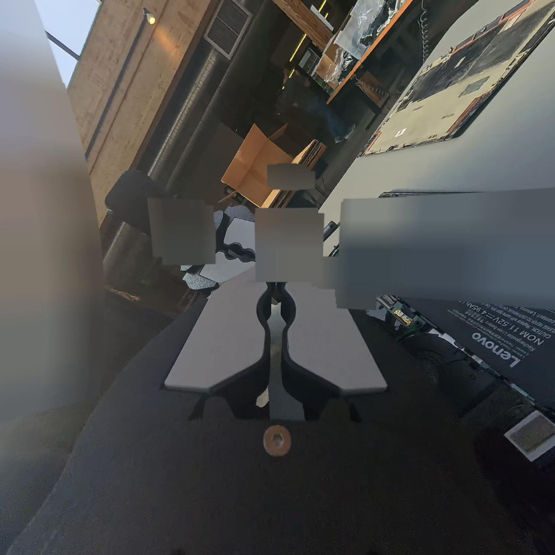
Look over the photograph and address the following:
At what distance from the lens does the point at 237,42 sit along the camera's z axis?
372.0cm

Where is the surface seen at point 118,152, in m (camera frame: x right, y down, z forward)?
(-2.646, -2.064, 3.885)

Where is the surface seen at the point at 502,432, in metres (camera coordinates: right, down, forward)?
(0.102, 0.071, 0.106)

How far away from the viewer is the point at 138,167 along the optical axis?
13.619ft

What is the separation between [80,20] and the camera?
332.6 centimetres

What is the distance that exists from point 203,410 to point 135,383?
2.2 centimetres

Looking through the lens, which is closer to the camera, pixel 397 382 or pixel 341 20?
pixel 397 382

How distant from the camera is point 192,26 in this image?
11.264ft

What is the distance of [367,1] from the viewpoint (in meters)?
2.152

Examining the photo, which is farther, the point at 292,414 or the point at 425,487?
the point at 292,414

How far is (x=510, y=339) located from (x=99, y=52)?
5440mm

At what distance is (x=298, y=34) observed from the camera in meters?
4.564

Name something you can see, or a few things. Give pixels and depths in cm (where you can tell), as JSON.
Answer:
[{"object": "thin dark strip", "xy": [277, 370]}, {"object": "removed bottom cover", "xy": [451, 90], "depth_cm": 35.3}]

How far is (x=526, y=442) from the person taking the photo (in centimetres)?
9.8

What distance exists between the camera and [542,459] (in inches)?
3.65

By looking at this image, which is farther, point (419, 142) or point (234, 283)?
point (419, 142)

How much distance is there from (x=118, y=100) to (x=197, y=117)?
4.339 ft

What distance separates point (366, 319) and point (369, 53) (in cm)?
324.6
